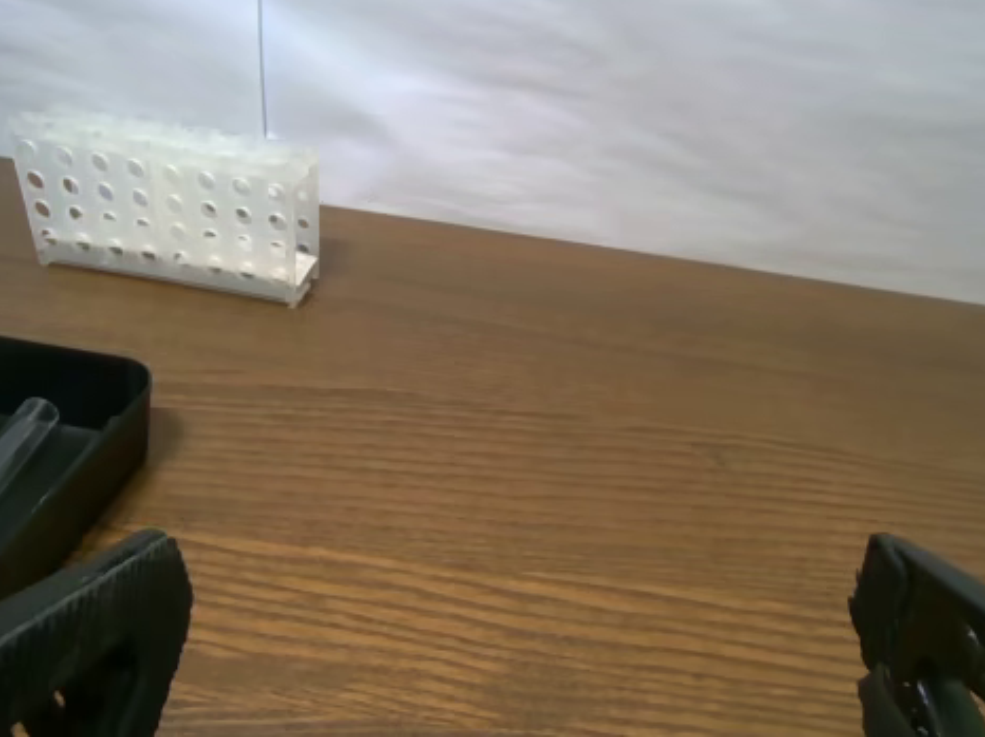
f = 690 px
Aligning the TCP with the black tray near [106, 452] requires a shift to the left.
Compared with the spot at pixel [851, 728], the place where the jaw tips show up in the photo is higher.
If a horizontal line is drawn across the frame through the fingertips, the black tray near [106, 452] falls above it.
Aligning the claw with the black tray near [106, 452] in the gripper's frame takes 0.176 meters to the left and 0.095 meters down.
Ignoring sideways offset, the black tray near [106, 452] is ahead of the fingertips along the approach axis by 0.159 meters.
